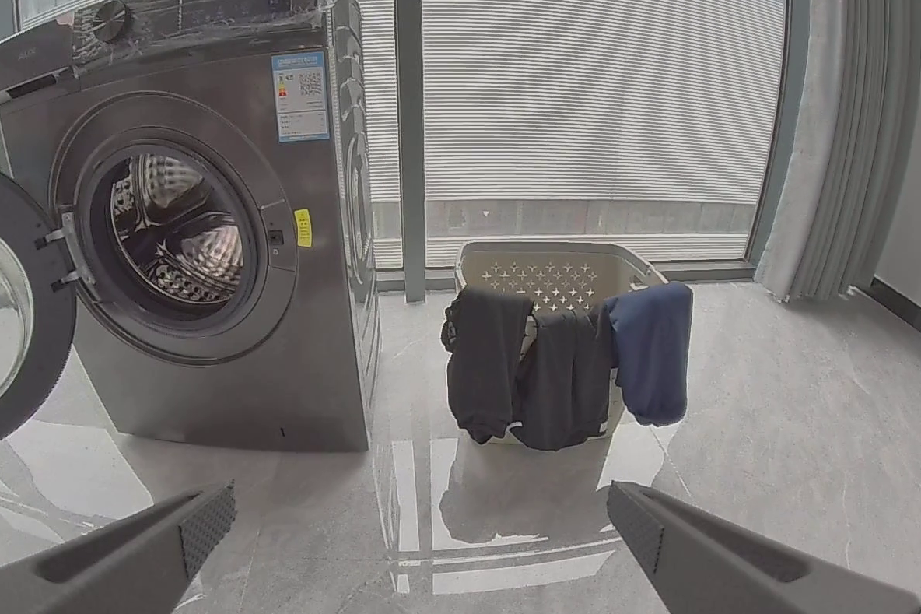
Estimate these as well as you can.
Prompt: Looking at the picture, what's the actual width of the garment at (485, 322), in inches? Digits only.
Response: 4.4

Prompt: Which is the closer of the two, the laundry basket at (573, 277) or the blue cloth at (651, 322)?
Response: blue cloth

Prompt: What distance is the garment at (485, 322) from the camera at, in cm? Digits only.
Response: 62.1

